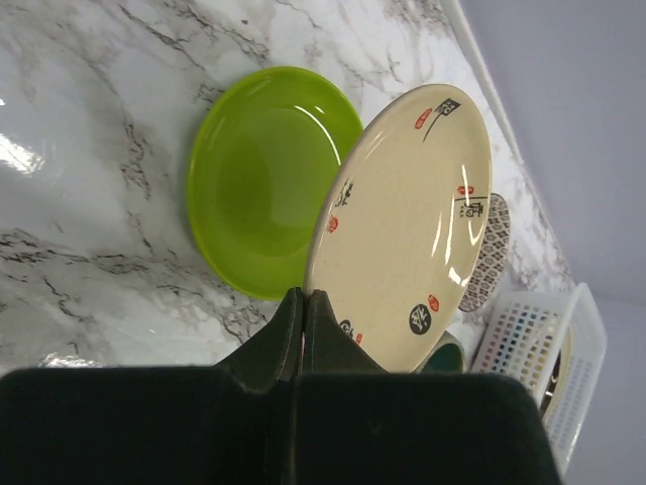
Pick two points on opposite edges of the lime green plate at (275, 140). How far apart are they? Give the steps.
True size ≈ 13.9 cm
Opposite edges: (222, 277), (305, 70)
Size in the image = √((305 − 222)² + (277 − 70)²) = 223 px
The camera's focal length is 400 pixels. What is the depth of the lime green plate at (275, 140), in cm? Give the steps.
Depth = focal length × true size / size in the image = 400 × 13.9 / 223 = 24.9 cm
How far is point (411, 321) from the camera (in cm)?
23.3
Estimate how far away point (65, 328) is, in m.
0.200
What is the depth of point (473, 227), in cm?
24.1
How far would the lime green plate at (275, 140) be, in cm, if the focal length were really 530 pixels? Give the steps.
Depth = focal length × true size / size in the image = 530 × 13.9 / 223 = 33.0 cm
